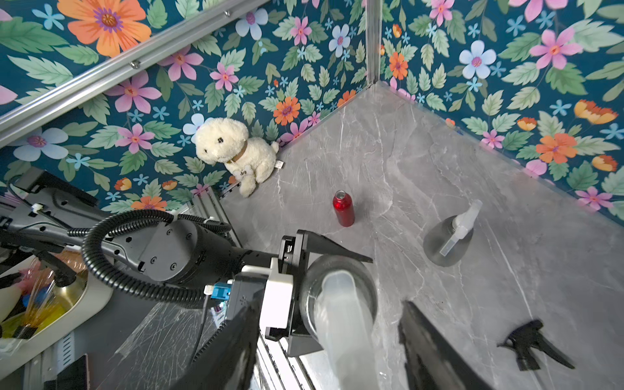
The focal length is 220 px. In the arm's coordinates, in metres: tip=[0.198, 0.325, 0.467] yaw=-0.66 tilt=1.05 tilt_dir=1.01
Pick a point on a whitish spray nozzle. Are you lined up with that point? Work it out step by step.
Whitish spray nozzle: at (464, 220)
Going straight down, the gripper lands at: (360, 337)
Offset right in the picture ≈ 0.190 m
Offset up in the picture ≈ 0.150 m
Picture right, in the arm's axes = (cos(yaw), sin(yaw)) = (cos(-0.66), sin(-0.66)) = (0.790, -0.613)
Picture up, in the arm's axes = (-sin(yaw), cos(yaw)) = (0.613, 0.790)
Move = offset right * picture right + offset up * picture up = 0.190 * (0.790, -0.613) + 0.150 * (0.613, 0.790) = (0.242, 0.002) m
New position = tip + move = (0.198, 0.325) + (0.242, 0.002) = (0.440, 0.327) m
Distance to move = sqrt(0.242^2 + 0.002^2) = 0.242 m
Lined up (within 0.02 m)? 0.242 >= 0.02, so no
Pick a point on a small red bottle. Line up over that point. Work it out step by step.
Small red bottle: at (343, 203)
Going straight down, the gripper lands at: (360, 337)
Offset right in the picture ≈ -0.013 m
Offset up in the picture ≈ 0.243 m
Picture right, in the arm's axes = (cos(yaw), sin(yaw)) = (cos(-0.66), sin(-0.66)) = (0.790, -0.613)
Picture up, in the arm's axes = (-sin(yaw), cos(yaw)) = (0.613, 0.790)
Move = offset right * picture right + offset up * picture up = -0.013 * (0.790, -0.613) + 0.243 * (0.613, 0.790) = (0.139, 0.200) m
New position = tip + move = (0.198, 0.325) + (0.139, 0.200) = (0.337, 0.525) m
Distance to move = sqrt(0.139^2 + 0.200^2) = 0.244 m
Lined up already (within 0.02 m)? 0.244 >= 0.02, so no
